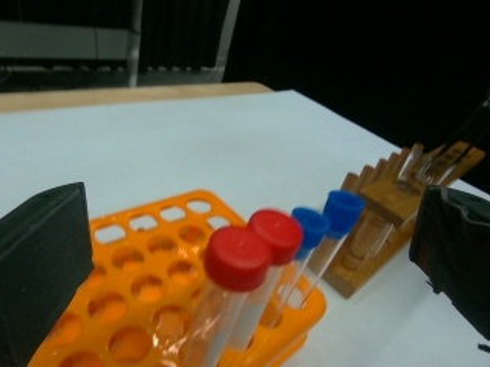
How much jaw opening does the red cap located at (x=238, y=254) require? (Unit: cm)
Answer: Somewhere near 1.8 centimeters.
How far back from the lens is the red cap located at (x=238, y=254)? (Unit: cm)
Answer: Its depth is about 10.1 centimeters.
